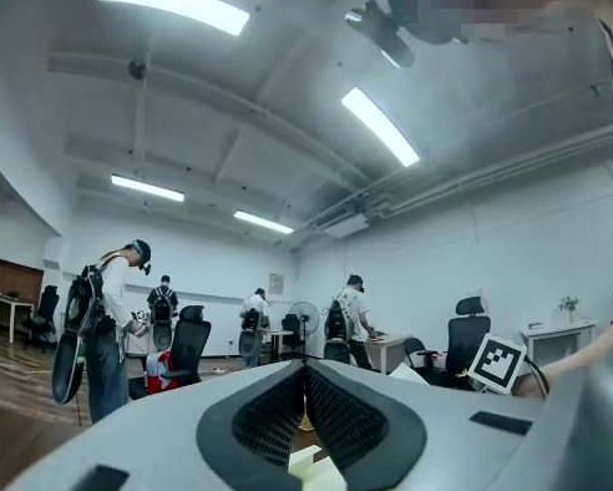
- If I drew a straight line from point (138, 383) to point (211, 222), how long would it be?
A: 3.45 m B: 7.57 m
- A
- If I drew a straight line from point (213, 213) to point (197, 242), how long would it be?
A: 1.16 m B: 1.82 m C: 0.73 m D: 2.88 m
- C
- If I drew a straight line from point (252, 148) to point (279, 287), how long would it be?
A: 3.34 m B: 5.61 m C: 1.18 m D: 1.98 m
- A
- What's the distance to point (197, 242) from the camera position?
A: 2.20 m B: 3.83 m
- B
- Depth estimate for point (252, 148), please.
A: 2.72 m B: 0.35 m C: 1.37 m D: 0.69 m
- A
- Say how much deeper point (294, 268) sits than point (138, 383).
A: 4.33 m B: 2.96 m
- A
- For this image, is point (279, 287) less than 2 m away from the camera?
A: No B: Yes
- A
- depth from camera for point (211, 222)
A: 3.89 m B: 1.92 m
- A
